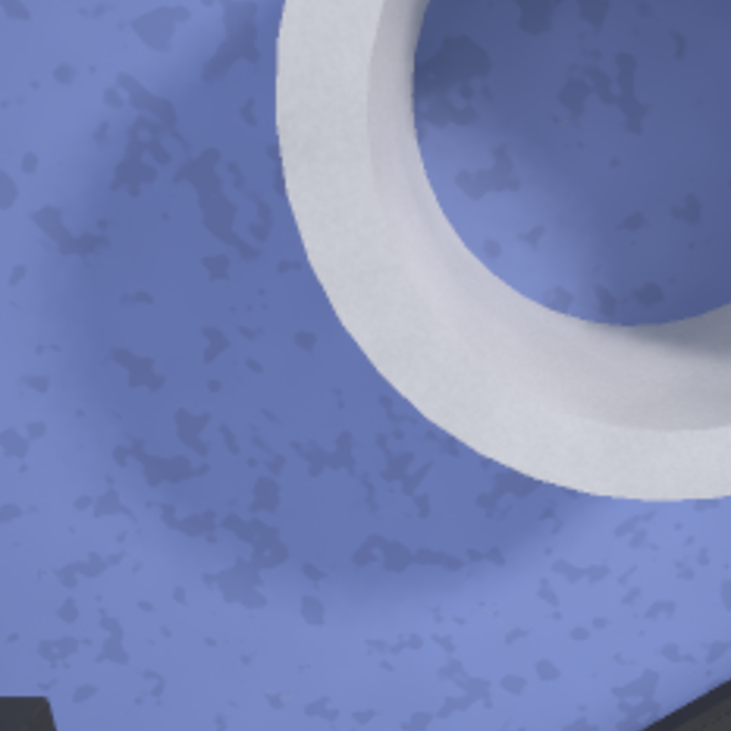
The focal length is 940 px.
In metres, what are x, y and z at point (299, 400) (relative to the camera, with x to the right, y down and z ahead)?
(-0.011, 0.007, 0.179)

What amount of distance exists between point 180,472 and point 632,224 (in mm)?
97

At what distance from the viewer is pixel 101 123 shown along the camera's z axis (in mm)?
168

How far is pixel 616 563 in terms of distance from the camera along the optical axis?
0.592 ft

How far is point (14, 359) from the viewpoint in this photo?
0.607 ft

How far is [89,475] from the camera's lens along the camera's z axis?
0.627ft

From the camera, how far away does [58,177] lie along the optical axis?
0.565 ft

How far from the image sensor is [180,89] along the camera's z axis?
0.164 meters

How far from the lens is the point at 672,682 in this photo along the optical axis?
0.188m

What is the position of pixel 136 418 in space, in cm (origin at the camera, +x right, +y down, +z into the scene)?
(-4.1, 1.0, 18.6)

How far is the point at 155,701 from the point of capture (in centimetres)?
20.8

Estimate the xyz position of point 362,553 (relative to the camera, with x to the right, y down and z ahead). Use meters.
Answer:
(0.000, 0.038, 0.188)

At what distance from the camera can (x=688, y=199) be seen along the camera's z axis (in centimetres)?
15.5
